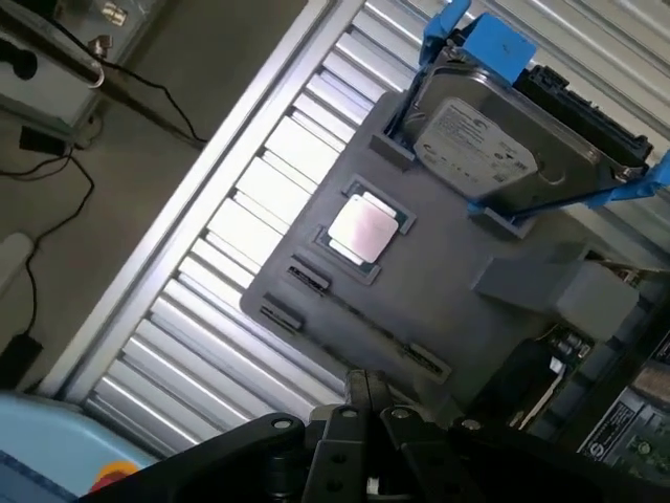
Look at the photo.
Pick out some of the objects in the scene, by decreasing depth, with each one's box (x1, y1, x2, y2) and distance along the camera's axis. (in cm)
- silver hard disk drive: [400, 58, 634, 215]; 21.5 cm
- gray plastic block: [473, 258, 639, 342]; 18.1 cm

